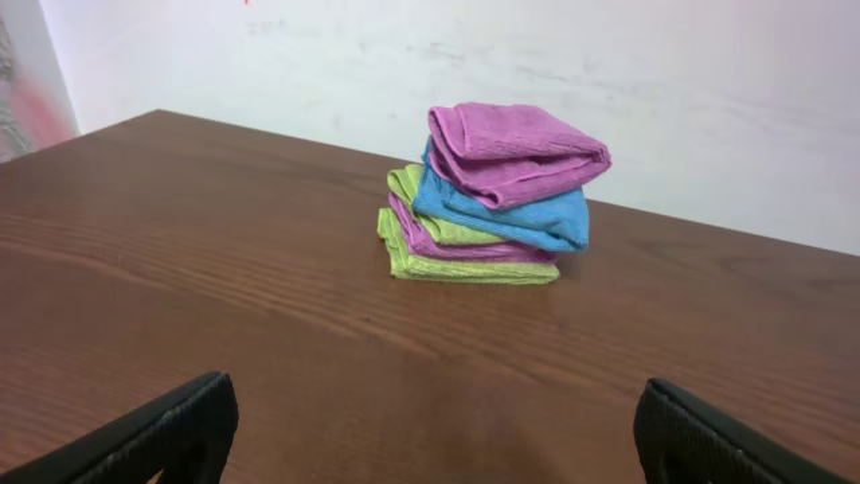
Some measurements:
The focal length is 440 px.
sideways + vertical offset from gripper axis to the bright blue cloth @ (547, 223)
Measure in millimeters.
right 96, down 75

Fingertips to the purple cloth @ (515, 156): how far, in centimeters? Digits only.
29.4

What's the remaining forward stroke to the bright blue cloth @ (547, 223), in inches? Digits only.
10.5

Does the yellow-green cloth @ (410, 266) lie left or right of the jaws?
left

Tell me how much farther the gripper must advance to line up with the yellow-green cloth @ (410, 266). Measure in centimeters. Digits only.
27.0

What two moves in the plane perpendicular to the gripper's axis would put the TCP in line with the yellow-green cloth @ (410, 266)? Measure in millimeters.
left 21, down 119

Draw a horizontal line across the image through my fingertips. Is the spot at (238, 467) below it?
yes

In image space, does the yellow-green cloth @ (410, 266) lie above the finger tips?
yes

